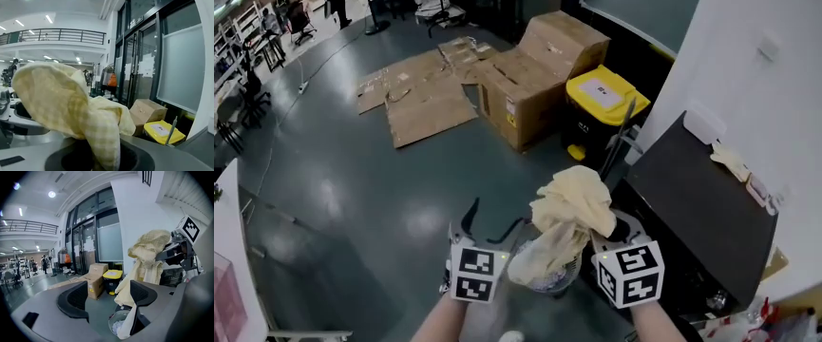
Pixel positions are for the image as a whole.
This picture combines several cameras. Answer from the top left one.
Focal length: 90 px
Give me the depth of pixel column 94, row 45. In feet, please. Number only. 14.0
Which lies at a shorter distance from the camera: pixel column 144, row 47 or pixel column 168, row 33? pixel column 168, row 33
Now find how far pixel column 157, row 40 is from pixel column 105, row 64. In feet, please. Number only. 9.5
For this image, determine the depth of pixel column 157, row 40. In feet, please. Number only. 4.7
